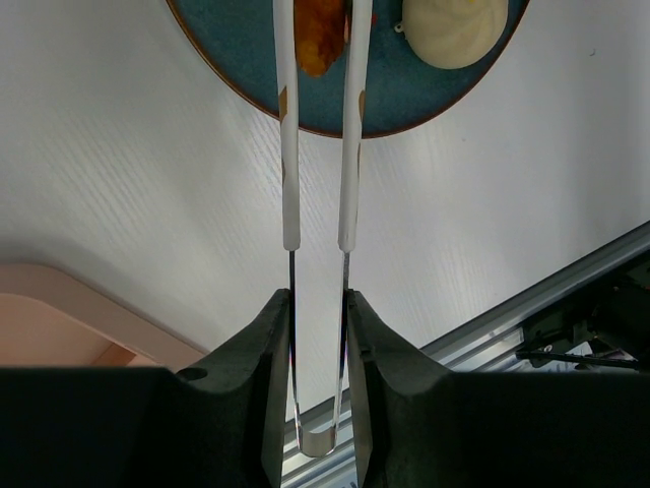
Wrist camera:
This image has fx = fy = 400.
Q1. Tell me the distance from the viewpoint to point (x=105, y=252). [mm]
A1. 246 mm

Q2. Tell me the distance from the viewpoint to point (x=570, y=298). [mm]
A2. 398 mm

Q3. Tell me the distance from the viewpoint to point (x=201, y=33). [mm]
A3. 190 mm

Q4. Tell me the distance from the viewpoint to point (x=130, y=225). [mm]
A4. 244 mm

Q5. Tell me the distance from the viewpoint to point (x=136, y=114). [mm]
A5. 220 mm

Q6. Tell me the distance from the viewpoint to point (x=33, y=334). [mm]
A6. 251 mm

Q7. From the camera, how far is point (x=94, y=198)? [mm]
A7. 232 mm

Q8. how far is it point (x=136, y=114) to point (x=94, y=198)
[mm]
A8. 56 mm

